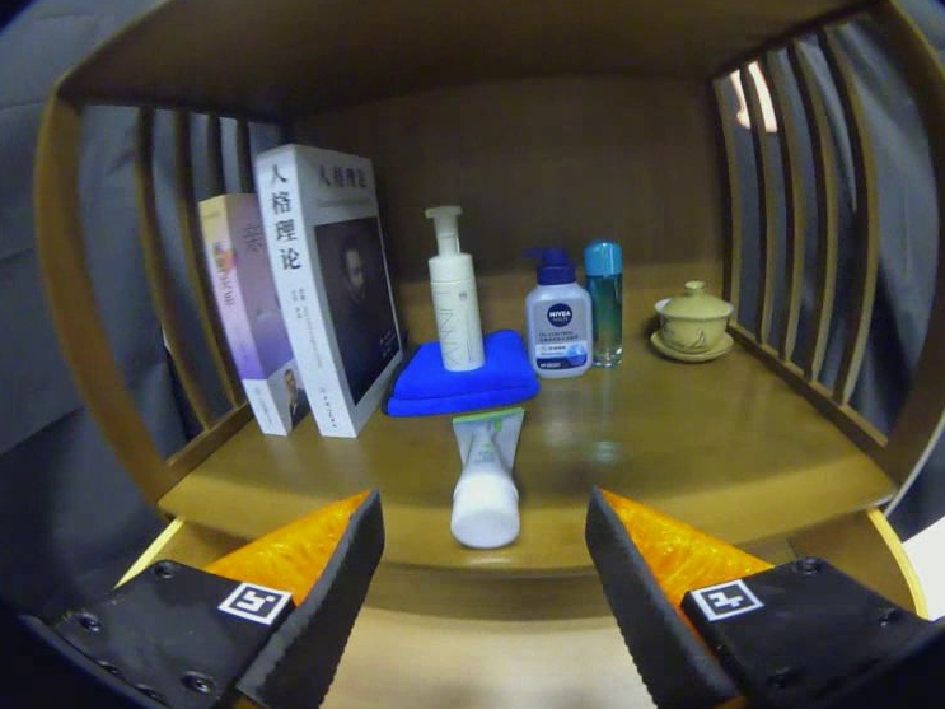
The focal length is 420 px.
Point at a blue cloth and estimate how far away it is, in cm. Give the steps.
Pixel: (433, 391)
Edges: (394, 386), (530, 363)
Size in the image = √((530 − 394)² + (386 − 363)²) = 138 px
Real size ≈ 12.8 cm
Depth = focal length × real size ÷ size in the image = 420 × 12.8 ÷ 138 = 39.0 cm
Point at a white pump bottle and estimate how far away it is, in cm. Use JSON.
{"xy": [455, 298], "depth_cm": 39.7}
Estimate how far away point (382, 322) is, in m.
0.418
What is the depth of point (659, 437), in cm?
28.7
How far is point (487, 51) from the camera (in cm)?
31.4
